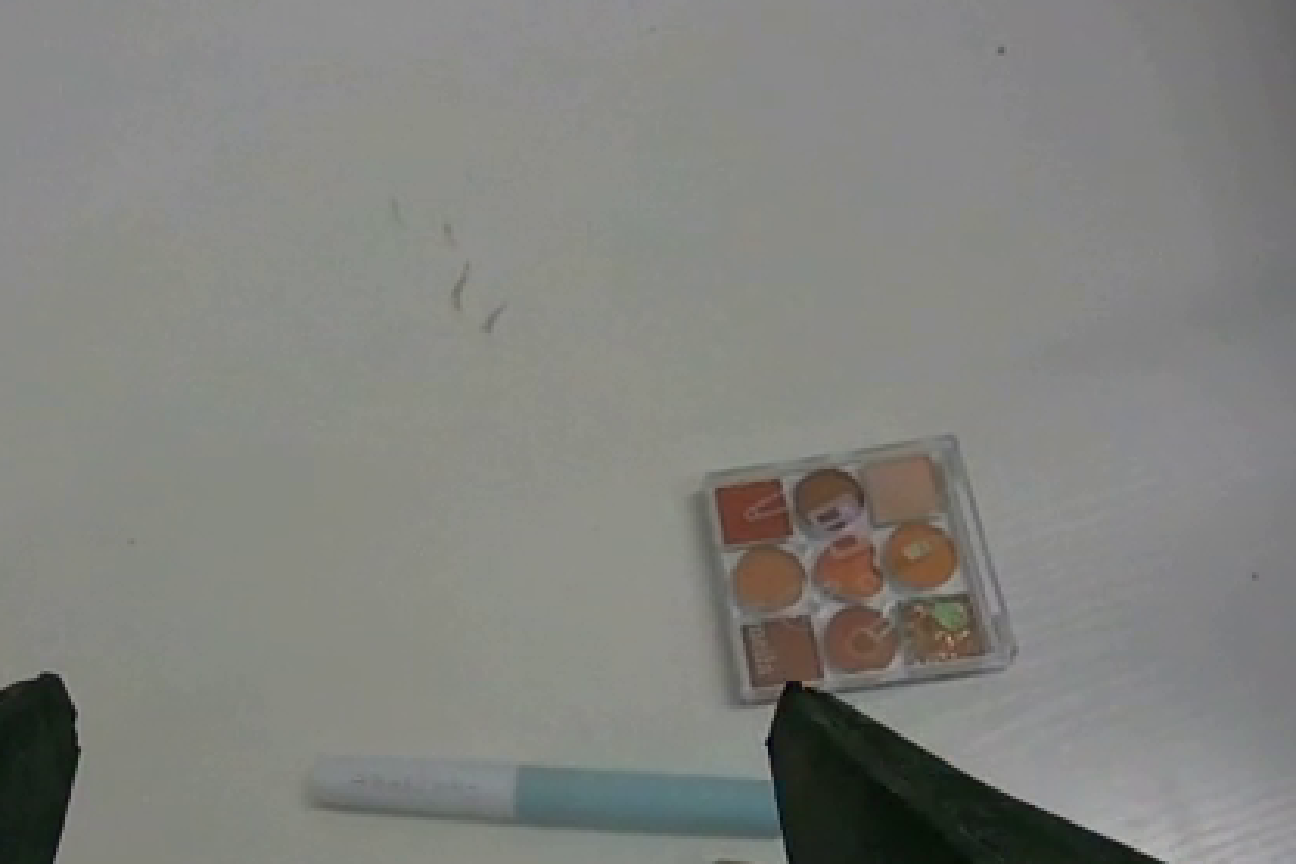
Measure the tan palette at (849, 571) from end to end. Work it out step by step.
True size ≈ 7.0 cm
Edges: (720, 593), (984, 550)
Apparent size = √((984 - 720)² + (593 - 550)²) = 267 px
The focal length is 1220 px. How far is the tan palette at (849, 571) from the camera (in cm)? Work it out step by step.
Depth = focal length × true size / apparent size = 1220 × 7.0 / 267 = 32.0 cm
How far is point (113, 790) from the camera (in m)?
0.343
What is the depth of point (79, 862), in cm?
33.7
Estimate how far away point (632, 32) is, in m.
0.418
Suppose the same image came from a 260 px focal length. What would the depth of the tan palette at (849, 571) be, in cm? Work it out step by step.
Depth = focal length × true size / apparent size = 260 × 7.0 / 267 = 6.8 cm
